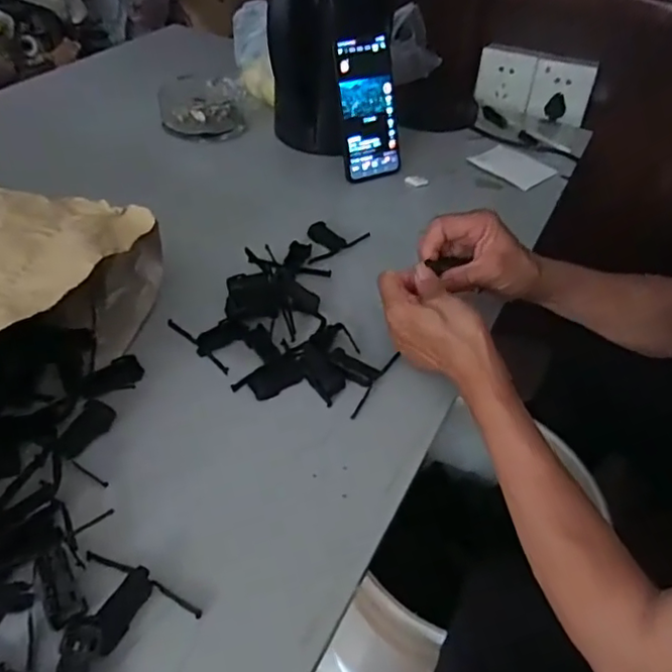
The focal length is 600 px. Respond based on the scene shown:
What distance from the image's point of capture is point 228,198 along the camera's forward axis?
2.874 ft

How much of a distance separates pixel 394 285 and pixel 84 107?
560 mm

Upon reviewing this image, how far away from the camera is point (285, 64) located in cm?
69.1

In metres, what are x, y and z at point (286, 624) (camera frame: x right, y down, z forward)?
(-0.030, 0.172, 0.358)

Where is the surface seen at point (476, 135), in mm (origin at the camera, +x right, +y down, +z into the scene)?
(202, -288, 860)

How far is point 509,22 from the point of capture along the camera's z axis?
948mm

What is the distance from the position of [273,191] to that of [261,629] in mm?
644

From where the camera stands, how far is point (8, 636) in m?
0.337

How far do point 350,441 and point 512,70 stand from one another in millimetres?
741

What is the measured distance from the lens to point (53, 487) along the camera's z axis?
1.309 ft

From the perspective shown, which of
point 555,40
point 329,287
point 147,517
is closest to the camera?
point 147,517

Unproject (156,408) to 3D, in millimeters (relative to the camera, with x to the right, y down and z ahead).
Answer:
(-141, 57, 471)

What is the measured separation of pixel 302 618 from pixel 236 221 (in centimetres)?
63.6

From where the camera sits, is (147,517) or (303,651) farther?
(147,517)

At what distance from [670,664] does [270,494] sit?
10.49 inches

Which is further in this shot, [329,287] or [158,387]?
[329,287]

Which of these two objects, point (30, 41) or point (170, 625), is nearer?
point (170, 625)

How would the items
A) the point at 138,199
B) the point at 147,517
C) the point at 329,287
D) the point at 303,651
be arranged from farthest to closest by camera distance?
the point at 138,199, the point at 329,287, the point at 147,517, the point at 303,651

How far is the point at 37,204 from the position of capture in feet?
1.628

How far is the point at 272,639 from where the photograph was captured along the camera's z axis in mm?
353

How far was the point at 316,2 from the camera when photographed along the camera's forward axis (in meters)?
0.679

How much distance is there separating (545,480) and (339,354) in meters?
0.189

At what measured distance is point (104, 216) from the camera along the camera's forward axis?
0.510 meters
